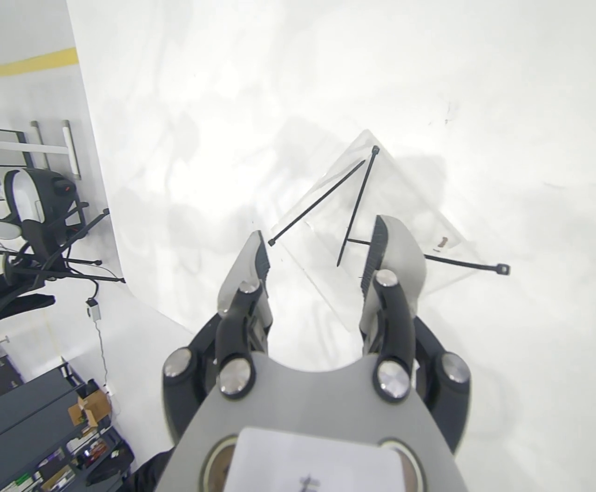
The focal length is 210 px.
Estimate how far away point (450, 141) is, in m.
0.129
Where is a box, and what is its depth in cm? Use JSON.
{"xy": [90, 410], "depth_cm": 275.4}
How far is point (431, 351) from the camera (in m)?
0.075
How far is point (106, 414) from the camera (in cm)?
291.9
